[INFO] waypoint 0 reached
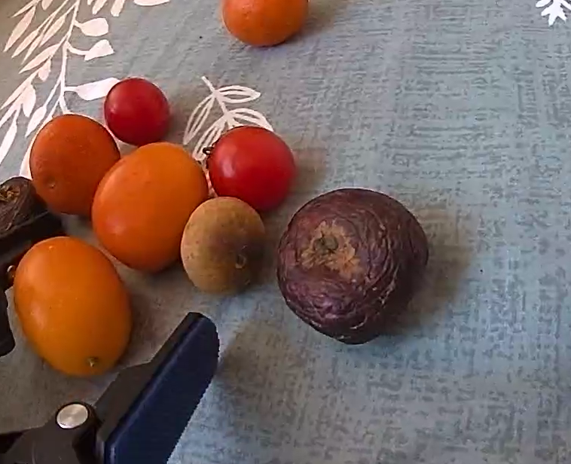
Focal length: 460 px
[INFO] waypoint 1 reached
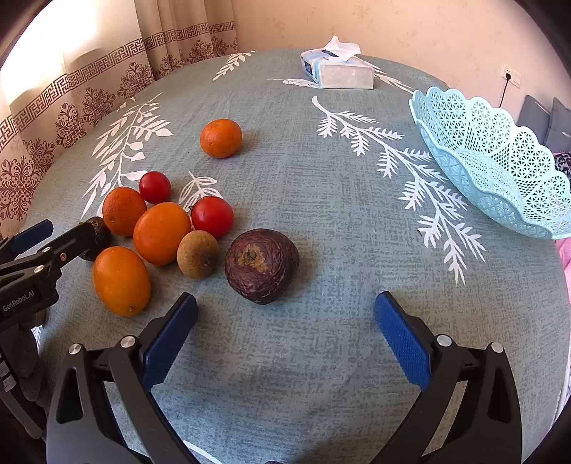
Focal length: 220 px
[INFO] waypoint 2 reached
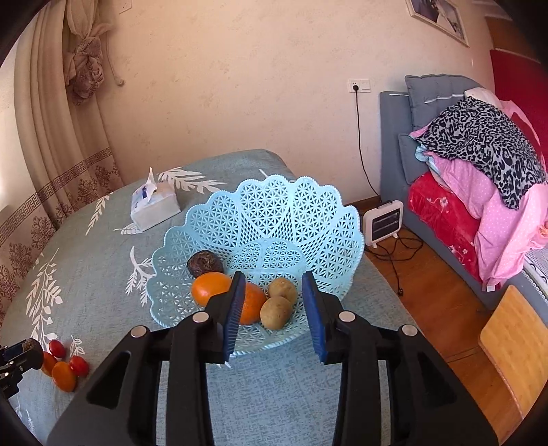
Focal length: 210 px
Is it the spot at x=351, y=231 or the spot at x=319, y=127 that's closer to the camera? spot at x=351, y=231
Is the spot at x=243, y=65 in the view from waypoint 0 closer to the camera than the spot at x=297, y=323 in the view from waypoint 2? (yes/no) no
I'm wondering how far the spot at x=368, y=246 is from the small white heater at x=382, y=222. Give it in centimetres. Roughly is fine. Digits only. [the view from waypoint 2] 17
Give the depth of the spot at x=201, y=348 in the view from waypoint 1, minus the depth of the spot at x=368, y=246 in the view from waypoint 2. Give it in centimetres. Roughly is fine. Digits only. -111
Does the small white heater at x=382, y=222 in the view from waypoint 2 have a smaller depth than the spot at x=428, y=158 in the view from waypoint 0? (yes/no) no
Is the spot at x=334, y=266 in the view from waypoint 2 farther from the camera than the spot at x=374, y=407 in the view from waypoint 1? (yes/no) yes
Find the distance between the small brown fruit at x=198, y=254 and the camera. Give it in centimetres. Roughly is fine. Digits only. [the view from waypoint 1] 11
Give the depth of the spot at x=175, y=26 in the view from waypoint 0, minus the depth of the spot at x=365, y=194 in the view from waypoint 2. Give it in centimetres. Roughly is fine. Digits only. -124
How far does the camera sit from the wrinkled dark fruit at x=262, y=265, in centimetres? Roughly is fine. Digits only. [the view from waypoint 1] 10
